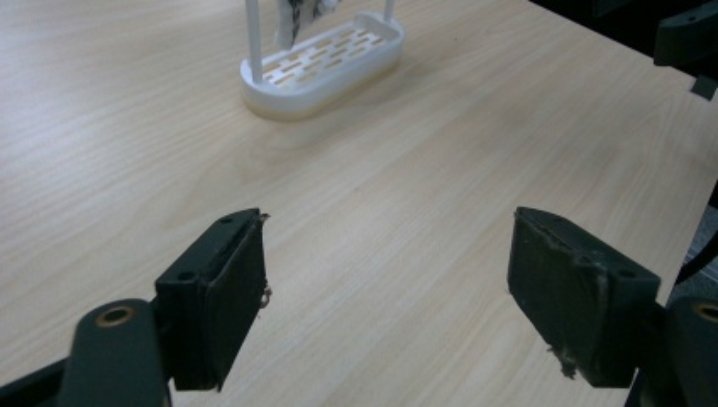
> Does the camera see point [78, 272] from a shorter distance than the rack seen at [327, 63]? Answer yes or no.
Yes
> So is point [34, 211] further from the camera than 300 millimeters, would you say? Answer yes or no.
No
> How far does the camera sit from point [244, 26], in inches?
14.2 inches
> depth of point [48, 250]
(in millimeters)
197 millimeters
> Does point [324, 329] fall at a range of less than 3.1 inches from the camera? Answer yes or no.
No
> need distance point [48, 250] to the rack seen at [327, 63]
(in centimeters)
23.6 centimeters
